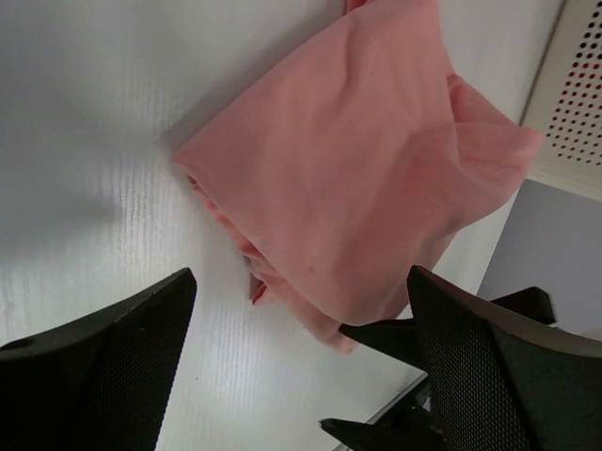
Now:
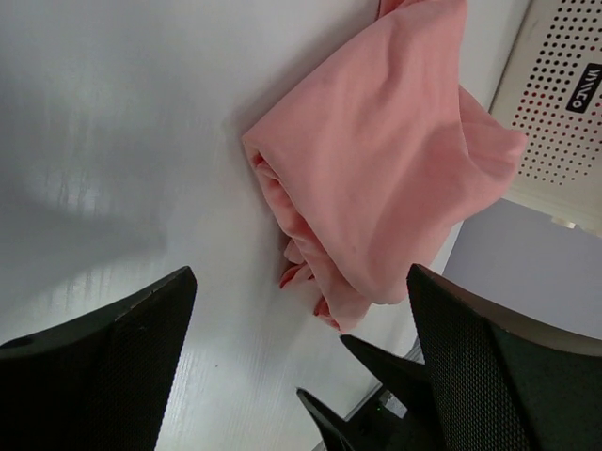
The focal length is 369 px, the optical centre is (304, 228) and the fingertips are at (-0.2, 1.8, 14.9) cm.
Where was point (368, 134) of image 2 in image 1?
[326, 146]
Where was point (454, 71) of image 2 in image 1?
[438, 69]
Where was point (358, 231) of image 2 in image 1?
[318, 250]
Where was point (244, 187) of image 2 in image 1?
[187, 207]
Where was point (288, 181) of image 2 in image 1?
[225, 203]
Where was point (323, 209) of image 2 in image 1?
[271, 229]
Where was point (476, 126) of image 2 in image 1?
[478, 126]
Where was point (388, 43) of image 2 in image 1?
[345, 46]
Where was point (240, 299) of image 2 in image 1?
[207, 318]
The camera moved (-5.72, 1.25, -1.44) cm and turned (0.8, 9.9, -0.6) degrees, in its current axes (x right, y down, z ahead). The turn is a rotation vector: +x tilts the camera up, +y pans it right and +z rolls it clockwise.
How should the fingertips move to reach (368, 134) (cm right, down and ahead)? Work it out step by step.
In image 1: (326, 146)
Lens distortion: small
Corrected for the turn = (326, 146) rotated by (-0.8, -9.9, 0.6) degrees = (263, 151)
Shift in x = 263 - 368 = -105 px
Pixels from centre = 263 - 304 = -41 px
Depth = (focal length * move right - pixels from centre * move ahead) / shift = (369 * (-5.72) - (-41) * (-1.44)) / (-105) = (-2110.68 - 59.04) / (-105) = -2169.72 / (-105) = 20.7 cm
Right of the camera = (x - centre x) * depth / focal length = (368 - 304) * 20.7 / 369 = 3.6 cm
Down from the camera = (y - centre y) * depth / focal length = (134 - 228) * 20.7 / 369 = -5.3 cm
Offset = (right, down, depth) - fingertips = (3.6, -5.3, 20.7) - (-0.2, 1.8, 14.9) = (3.8, -7.1, 5.8) cm
Would closing now pinch that exact spot? no
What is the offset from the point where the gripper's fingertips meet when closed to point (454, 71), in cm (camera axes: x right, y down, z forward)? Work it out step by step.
In image 1: (438, 69)
Lens distortion: small
Corrected for the turn = (438, 69) rotated by (-0.8, -9.9, 0.6) degrees = (370, 83)
Shift in x = 370 - 454 = -84 px
Pixels from centre = 370 - 304 = 66 px
Depth = (focal length * move right - pixels from centre * move ahead) / shift = (369 * (-5.72) - 66 * (-1.44)) / (-84) = (-2110.68 - (-95.04)) / (-84) = -2015.64 / (-84) = 24.0 cm
Right of the camera ~ 9.9 cm
Down from the camera ~ -10.3 cm
Offset = (right, down, depth) - fingertips = (9.9, -10.3, 24.0) - (-0.2, 1.8, 14.9) = (10.1, -12.1, 9.1) cm
Would closing now pinch that exact spot? no
